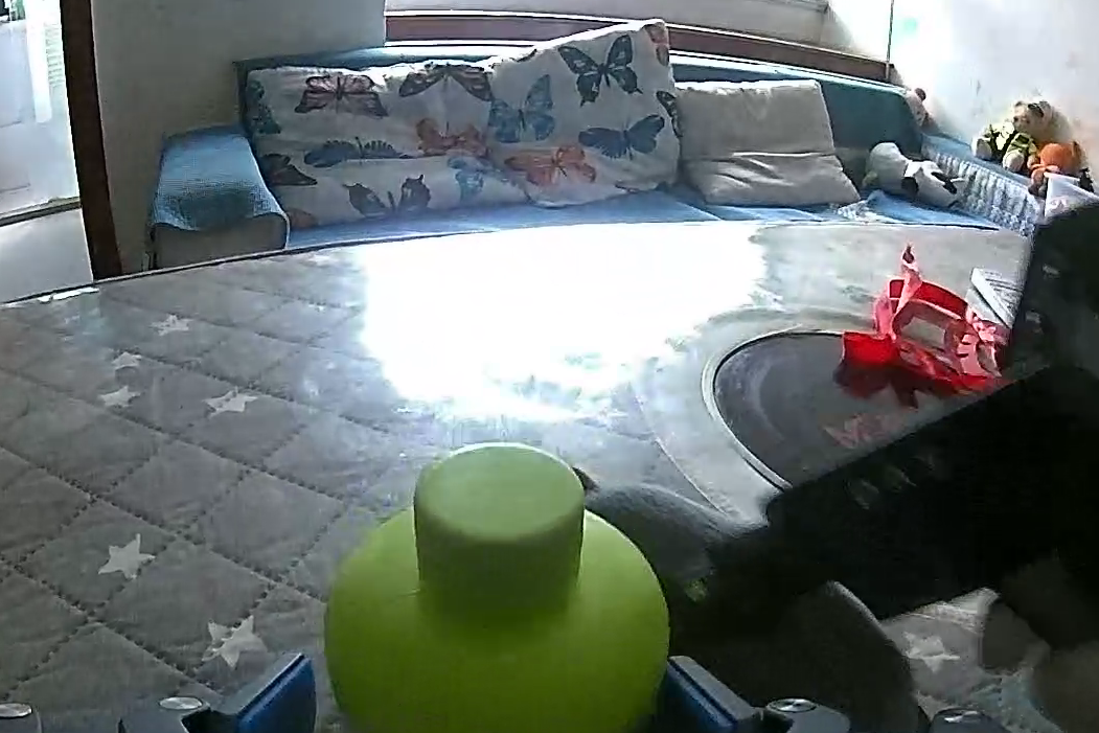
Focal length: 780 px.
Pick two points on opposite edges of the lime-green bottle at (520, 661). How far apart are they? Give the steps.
Actual span ≈ 5.0 cm
Edges: (326, 661), (667, 661)
Apparent span = 667 - 326 = 341 px
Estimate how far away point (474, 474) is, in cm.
10.3
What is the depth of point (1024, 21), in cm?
168.8
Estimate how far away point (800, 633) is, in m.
0.17
